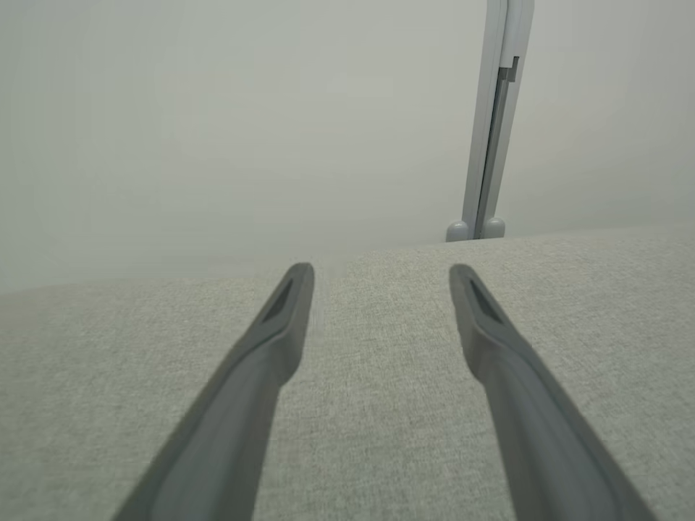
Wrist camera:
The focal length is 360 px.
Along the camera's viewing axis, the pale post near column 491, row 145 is 21.7 inches out.
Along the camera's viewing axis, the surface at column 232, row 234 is 23.6 inches out.
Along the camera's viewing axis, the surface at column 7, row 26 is 17.2 inches out.
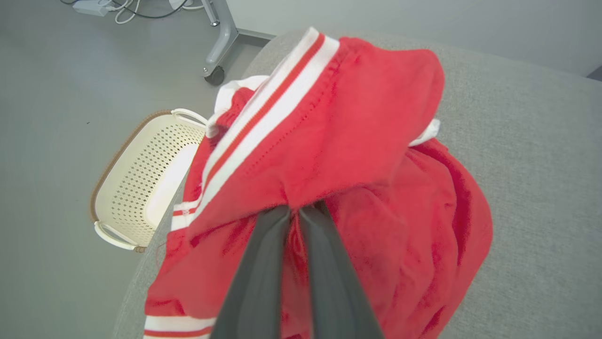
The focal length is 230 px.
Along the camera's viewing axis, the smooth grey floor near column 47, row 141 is 31.0 inches out.
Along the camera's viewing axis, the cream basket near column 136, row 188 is 22.7 inches out.
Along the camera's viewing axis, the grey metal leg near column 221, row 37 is 29.0 inches out.
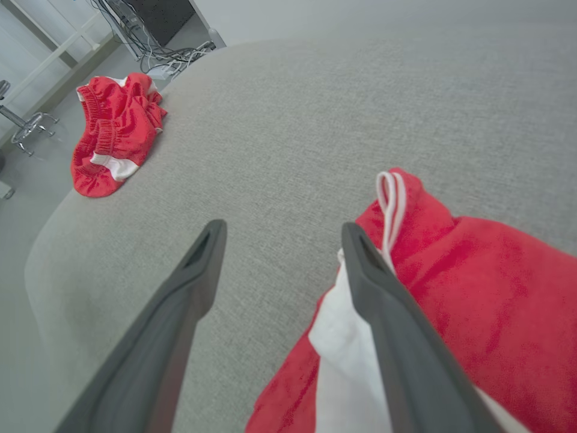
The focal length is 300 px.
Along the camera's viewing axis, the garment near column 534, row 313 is 4.4 inches out.
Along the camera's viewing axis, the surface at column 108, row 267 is 11.3 inches out.
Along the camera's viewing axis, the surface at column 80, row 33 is 101.8 inches out.
